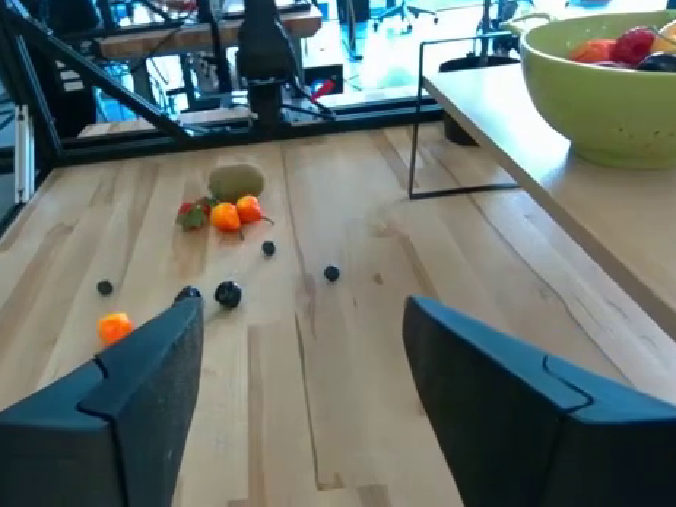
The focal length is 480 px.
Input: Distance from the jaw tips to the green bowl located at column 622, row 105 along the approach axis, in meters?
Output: 0.161
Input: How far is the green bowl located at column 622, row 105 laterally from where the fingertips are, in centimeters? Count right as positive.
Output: 17.4
